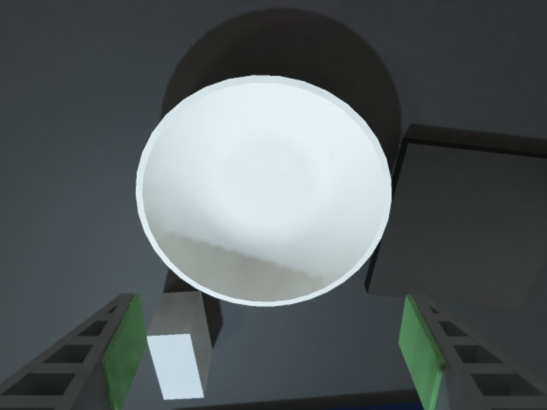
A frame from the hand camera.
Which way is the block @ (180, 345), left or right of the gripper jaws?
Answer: Left.
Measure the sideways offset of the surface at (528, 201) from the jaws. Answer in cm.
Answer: Right 13.4 cm.
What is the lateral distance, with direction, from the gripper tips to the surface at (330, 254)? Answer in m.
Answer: Right 0.031 m.
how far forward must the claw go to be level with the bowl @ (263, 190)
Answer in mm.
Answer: About 109 mm.
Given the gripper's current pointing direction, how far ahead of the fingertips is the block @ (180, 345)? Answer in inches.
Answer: About 3.1 in.
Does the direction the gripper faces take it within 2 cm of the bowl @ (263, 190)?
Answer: Yep.
